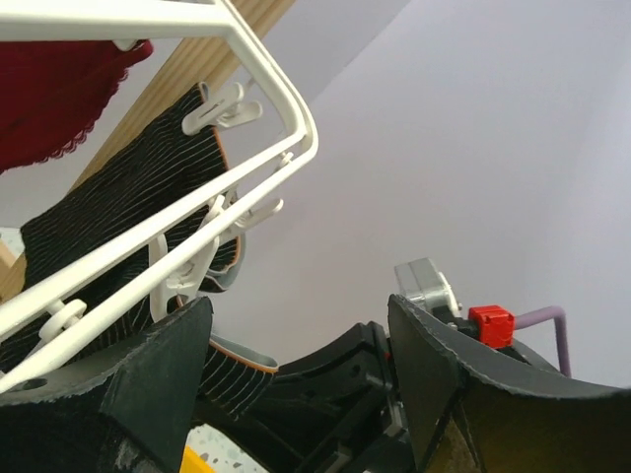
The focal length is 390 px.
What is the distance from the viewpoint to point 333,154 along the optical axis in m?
0.671

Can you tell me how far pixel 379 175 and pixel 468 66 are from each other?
0.680 feet

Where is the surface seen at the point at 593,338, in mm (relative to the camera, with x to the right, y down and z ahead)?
(330, 120, 463)

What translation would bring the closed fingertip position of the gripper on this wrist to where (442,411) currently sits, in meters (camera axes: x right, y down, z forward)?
(0.036, 0.015, -0.060)

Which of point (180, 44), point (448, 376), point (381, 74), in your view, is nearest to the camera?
point (448, 376)

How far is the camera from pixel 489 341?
192mm

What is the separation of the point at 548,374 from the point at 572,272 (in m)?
0.488

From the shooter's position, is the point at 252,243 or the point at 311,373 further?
the point at 252,243

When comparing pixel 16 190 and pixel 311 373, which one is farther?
pixel 16 190

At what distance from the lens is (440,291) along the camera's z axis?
0.201 metres

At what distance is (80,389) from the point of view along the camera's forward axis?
69 mm

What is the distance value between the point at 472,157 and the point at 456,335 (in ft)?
1.673

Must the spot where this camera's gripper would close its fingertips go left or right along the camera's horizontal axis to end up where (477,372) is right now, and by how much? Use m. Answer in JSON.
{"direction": "right", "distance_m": 0.039}

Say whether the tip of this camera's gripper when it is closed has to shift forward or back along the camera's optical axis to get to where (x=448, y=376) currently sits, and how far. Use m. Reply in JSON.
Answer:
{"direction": "back", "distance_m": 0.064}

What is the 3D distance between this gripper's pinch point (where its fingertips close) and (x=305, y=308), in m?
0.537

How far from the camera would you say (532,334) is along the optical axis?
0.489 meters

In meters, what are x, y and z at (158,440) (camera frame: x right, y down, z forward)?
(-0.042, 0.051, 0.097)

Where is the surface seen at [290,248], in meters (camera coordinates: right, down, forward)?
(-0.057, 0.017, 0.701)

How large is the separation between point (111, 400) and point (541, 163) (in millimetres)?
565

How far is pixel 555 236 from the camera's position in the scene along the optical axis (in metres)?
0.493

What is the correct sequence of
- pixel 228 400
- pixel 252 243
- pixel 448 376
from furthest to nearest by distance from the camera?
pixel 252 243
pixel 228 400
pixel 448 376

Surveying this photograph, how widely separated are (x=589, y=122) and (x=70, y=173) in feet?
2.359

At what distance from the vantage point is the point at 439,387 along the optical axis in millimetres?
90

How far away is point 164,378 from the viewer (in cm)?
10.1

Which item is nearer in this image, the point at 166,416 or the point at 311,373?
the point at 166,416

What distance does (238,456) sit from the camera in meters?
0.637
